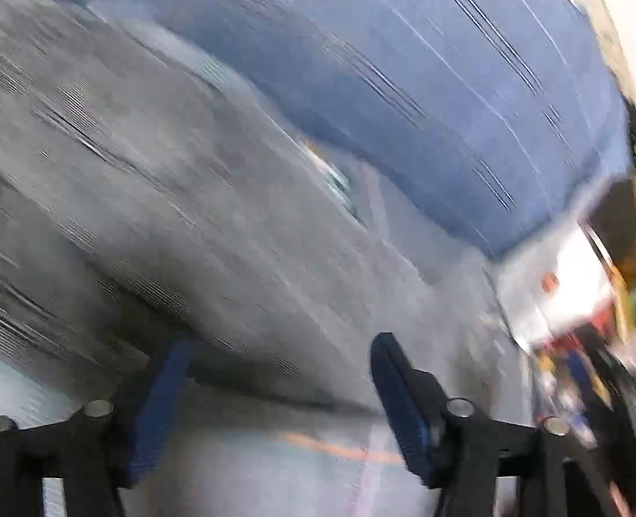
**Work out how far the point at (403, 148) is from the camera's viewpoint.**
around 47.3 cm

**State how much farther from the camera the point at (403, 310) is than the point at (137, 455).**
around 30.6 cm

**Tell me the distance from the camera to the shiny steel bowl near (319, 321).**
not visible

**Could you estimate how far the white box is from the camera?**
around 56.5 cm

